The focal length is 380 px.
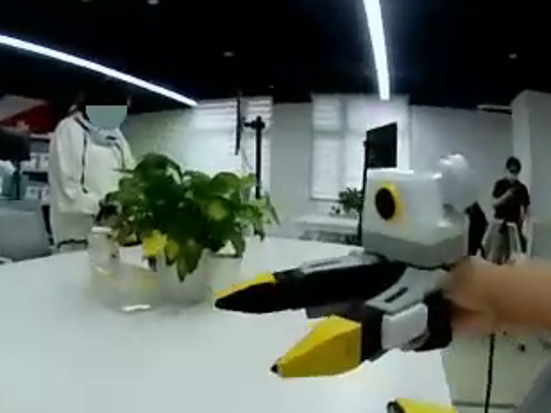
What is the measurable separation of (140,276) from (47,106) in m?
5.748

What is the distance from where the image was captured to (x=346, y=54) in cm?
428.1

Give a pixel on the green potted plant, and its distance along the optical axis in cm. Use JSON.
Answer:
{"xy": [181, 222], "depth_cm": 75.8}

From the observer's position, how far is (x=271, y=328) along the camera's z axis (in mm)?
710

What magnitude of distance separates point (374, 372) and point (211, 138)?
204.01 inches

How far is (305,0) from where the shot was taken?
10.160ft

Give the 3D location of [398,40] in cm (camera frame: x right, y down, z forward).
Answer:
(141.1, -179.0, 370.8)

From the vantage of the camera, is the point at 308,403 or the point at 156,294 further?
the point at 156,294

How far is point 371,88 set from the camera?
5277 mm

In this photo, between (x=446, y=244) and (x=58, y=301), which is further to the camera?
(x=58, y=301)

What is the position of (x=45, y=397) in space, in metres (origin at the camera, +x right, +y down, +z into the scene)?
(-0.270, 0.236, 0.354)

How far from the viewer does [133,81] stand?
4829mm

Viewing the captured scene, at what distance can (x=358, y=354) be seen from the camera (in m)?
0.210

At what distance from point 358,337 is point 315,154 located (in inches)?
221.08

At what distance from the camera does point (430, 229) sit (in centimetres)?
24.1

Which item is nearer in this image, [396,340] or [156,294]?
[396,340]

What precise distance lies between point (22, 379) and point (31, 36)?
4297 millimetres

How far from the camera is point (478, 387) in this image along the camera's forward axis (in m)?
1.917
